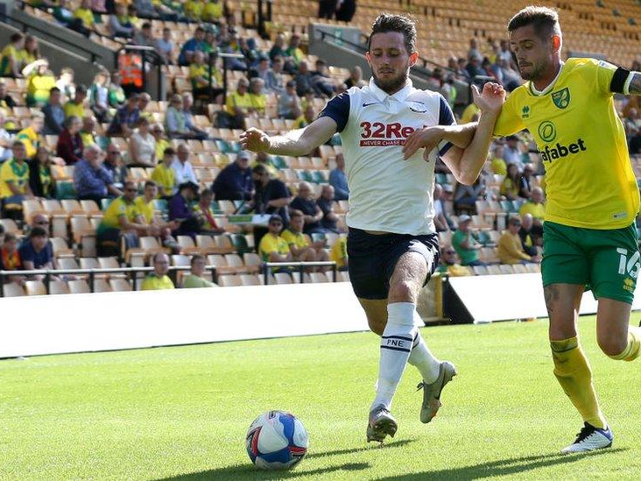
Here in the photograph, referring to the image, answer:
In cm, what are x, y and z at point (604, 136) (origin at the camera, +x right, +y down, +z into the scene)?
(156, -57, 701)

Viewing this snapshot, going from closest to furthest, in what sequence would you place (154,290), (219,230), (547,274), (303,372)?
1. (547,274)
2. (303,372)
3. (154,290)
4. (219,230)

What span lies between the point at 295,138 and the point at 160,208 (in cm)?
1273

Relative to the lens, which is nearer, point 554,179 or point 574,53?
point 554,179

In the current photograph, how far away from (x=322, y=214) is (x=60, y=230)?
4511mm

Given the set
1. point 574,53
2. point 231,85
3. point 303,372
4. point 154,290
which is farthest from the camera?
point 574,53

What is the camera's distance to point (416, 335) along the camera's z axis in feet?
24.2

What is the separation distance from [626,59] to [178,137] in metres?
21.7

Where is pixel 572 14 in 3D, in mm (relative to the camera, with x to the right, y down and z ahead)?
(8235, -7391, 41830)

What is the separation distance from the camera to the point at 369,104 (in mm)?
7656

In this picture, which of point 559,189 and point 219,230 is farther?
point 219,230

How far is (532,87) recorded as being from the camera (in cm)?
726

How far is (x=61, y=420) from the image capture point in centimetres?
905

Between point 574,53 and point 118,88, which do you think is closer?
point 118,88

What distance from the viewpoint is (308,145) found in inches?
290

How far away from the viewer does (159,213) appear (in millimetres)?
19715

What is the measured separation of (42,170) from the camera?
18.7m

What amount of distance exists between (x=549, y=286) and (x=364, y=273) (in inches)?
44.6

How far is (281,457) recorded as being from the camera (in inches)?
253

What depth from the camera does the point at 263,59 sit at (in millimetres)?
26110

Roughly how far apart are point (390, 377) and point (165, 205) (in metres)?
13.3

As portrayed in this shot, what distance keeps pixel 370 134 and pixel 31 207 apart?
38.1 feet

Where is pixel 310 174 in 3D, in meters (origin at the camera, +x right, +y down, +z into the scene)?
(-0.18, -1.19, 23.35)
